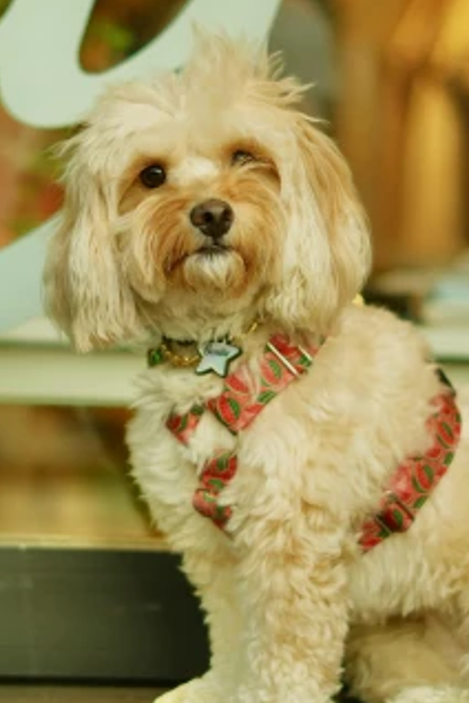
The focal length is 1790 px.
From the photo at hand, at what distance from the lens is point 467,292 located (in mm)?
3318

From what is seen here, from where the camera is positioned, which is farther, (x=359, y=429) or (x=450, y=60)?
(x=450, y=60)

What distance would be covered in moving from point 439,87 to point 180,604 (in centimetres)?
110

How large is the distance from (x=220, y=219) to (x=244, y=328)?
0.20 meters

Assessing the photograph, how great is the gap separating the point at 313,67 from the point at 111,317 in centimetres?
105

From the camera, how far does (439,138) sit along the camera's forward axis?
132 inches

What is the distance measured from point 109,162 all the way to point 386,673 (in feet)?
2.92

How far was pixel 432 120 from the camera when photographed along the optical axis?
334cm

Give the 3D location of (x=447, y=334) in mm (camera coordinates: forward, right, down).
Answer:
(3234, 383, -30)

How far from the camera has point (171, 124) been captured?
2303 mm

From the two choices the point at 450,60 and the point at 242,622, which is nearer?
the point at 242,622

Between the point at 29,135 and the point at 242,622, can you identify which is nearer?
the point at 242,622

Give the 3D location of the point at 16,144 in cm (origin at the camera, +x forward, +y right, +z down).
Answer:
(307, -38, -36)

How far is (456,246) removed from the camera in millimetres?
3348

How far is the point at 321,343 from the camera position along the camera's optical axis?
2.40 metres

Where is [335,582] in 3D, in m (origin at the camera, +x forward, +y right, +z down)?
(2.35, 0.13, 0.30)

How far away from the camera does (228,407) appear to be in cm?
234

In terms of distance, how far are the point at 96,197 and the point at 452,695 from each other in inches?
33.9

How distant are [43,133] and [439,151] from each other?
0.76 m

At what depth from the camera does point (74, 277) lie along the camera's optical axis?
234 centimetres

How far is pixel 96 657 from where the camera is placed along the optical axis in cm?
293
